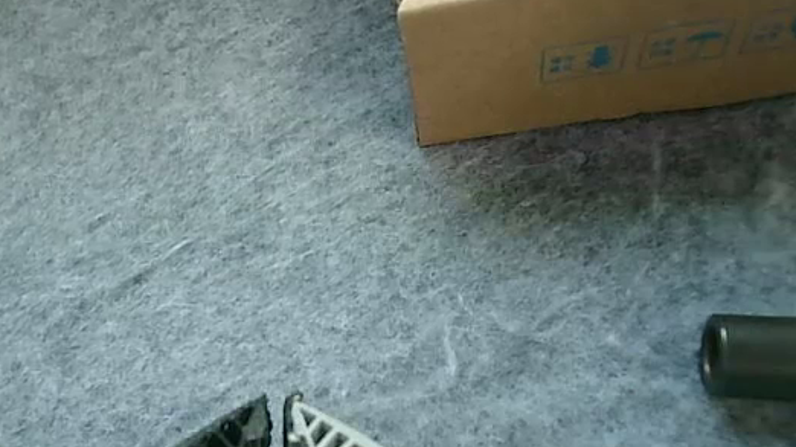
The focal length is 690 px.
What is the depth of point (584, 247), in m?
0.173
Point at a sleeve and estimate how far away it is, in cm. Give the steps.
Position in the image: (751, 356)
Edges: (747, 315), (747, 398)
Apparent span = 398 − 315 = 83 px
True span ≈ 1.7 cm
Distance = focal length × true span ÷ apparent span = 690 × 1.7 ÷ 83 = 14.1 cm
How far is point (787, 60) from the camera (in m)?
0.165
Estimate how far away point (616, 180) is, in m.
0.178
